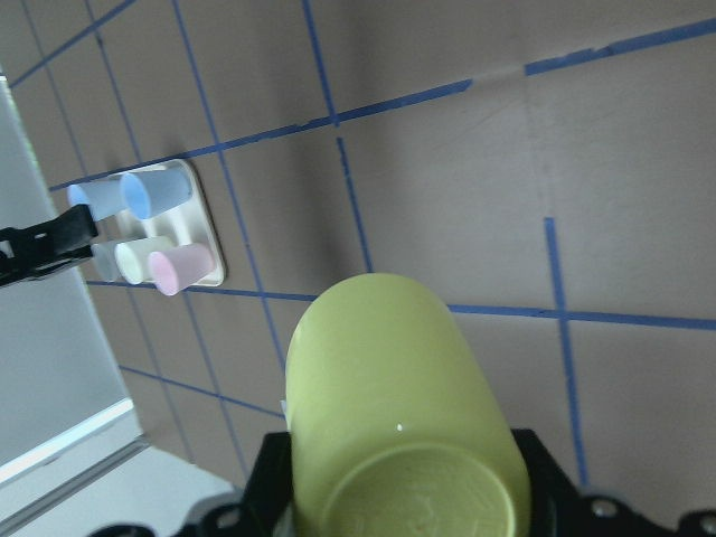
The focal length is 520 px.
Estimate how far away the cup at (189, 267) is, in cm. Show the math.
Real size: about 10.3 cm
Edge pixels: (152, 275), (215, 262)
Size in the image = sqrt((215 - 152)^2 + (275 - 262)^2) = 64 px
Distance = focal length * real size / size in the image = 520 * 10.3 / 64 = 83.7 cm
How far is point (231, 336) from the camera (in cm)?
96.4
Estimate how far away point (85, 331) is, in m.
1.541
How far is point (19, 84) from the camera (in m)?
1.126
